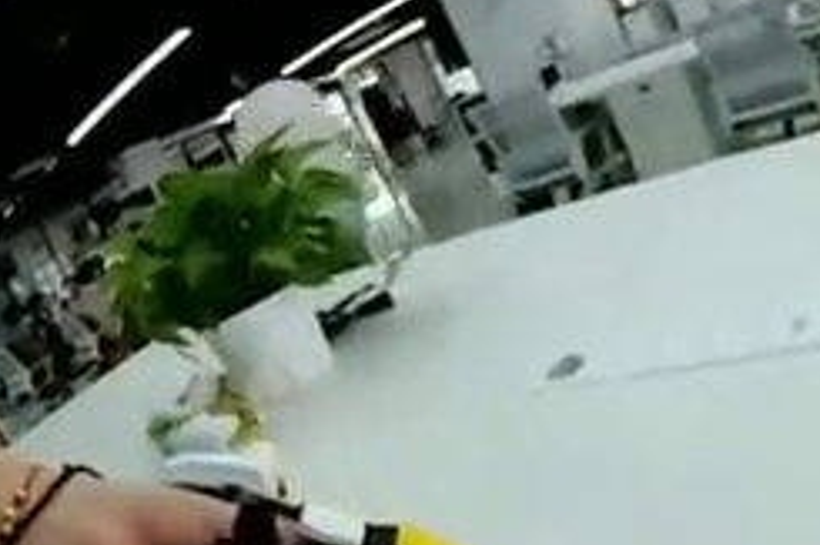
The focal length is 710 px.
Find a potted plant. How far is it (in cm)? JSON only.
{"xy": [222, 262], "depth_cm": 82.0}
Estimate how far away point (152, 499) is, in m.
0.336
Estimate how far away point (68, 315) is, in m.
5.476
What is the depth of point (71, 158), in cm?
543.5
